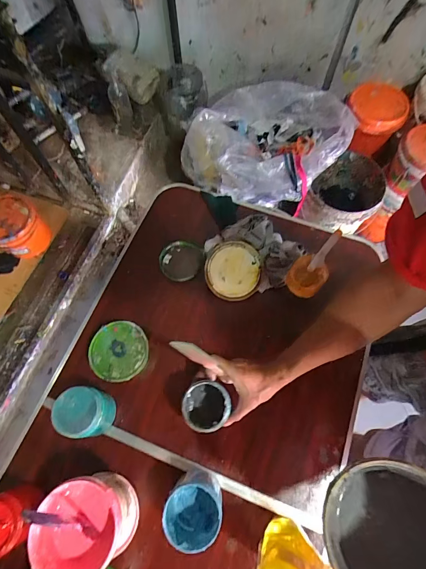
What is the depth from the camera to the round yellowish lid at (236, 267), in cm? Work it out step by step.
Edges: (232, 240), (232, 301)
Real size across the line of sight ~ 13.8 cm
Size in the image = 301 - 240 = 61 px
Focal length ~ 310 px
Distance from the camera = focal length * real size / size in the image = 310 * 13.8 / 61 = 70.1 cm
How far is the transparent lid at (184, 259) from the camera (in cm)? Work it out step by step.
Edges: (158, 261), (204, 261)
Real size across the line of sight ~ 10.6 cm
Size in the image = 204 - 158 = 46 px
Distance from the camera = focal length * real size / size in the image = 310 * 10.6 / 46 = 71.4 cm
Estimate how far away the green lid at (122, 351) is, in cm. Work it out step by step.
Edges: (118, 320), (118, 383)
Real size across the line of sight ~ 12.3 cm
Size in the image = 383 - 320 = 63 px
Distance from the camera = focal length * real size / size in the image = 310 * 12.3 / 63 = 60.5 cm
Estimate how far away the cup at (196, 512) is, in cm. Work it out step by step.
Edges: (192, 471), (192, 554)
Real size across the line of sight ~ 14.0 cm
Size in the image = 554 - 471 = 83 px
Distance from the camera = focal length * real size / size in the image = 310 * 14.0 / 83 = 52.3 cm
